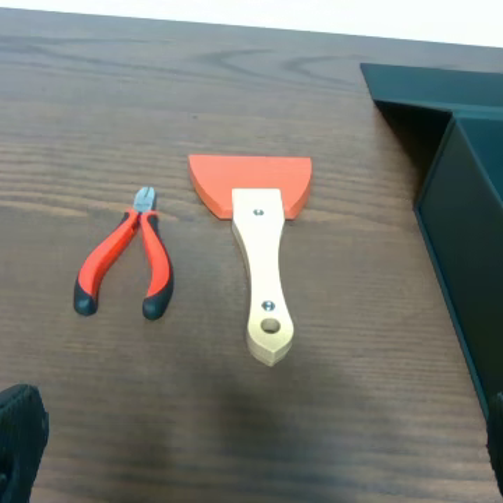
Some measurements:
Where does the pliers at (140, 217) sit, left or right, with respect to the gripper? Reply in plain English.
Left, that's it.
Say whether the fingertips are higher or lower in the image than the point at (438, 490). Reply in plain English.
In the image, the fingertips appear higher than the point at (438, 490).
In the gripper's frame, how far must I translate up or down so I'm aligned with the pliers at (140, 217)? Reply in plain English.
Move the gripper 3.9 cm down.
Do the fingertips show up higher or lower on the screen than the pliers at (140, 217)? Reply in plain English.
The fingertips are lower in the image.
